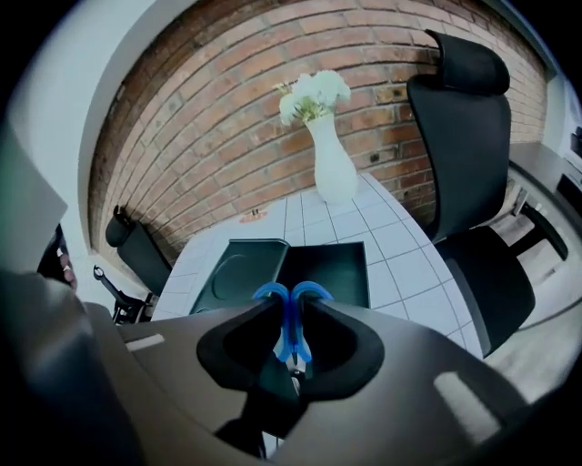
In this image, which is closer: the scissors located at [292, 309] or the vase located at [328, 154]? scissors
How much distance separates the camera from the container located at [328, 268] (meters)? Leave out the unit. 0.234
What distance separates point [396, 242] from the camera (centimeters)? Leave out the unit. 20.7
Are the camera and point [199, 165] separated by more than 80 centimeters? Nope.
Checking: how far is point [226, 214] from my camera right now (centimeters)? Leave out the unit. 51.8
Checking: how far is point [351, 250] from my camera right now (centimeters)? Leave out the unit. 23.6
